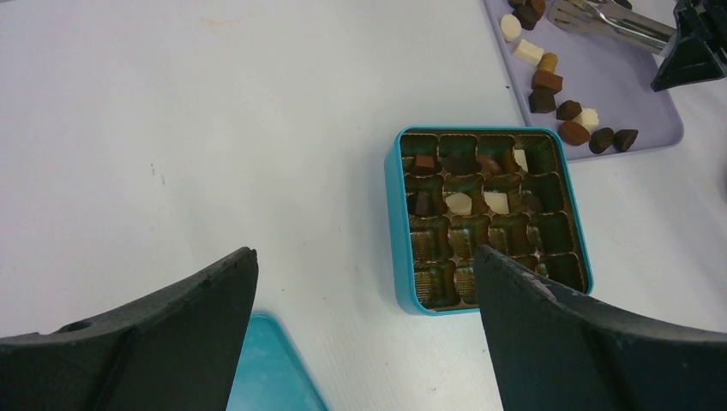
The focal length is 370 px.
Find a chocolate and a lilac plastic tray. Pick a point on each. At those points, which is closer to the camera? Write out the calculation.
Chocolate: at (573, 134), depth ~ 44.5 cm
Lilac plastic tray: at (607, 70), depth ~ 50.1 cm
Compare the depths: 44.5 < 50.1
Answer: chocolate
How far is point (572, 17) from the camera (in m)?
0.501
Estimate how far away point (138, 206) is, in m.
0.359
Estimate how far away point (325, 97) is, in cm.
42.3
